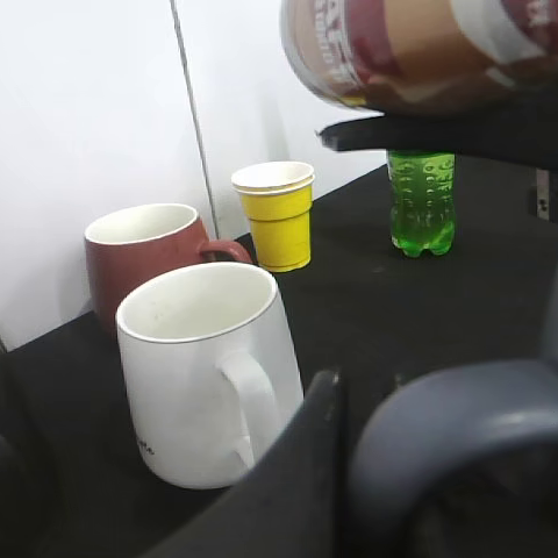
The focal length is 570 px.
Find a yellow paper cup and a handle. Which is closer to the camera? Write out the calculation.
Yellow paper cup: at (274, 191), depth ≈ 47.8 cm
Handle: at (243, 372), depth ≈ 24.6 cm
Comparison: 24.6 < 47.8
Answer: handle
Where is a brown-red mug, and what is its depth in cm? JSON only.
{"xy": [137, 243], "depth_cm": 37.7}
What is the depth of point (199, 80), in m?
0.533
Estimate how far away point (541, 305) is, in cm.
41.4
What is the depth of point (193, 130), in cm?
53.5
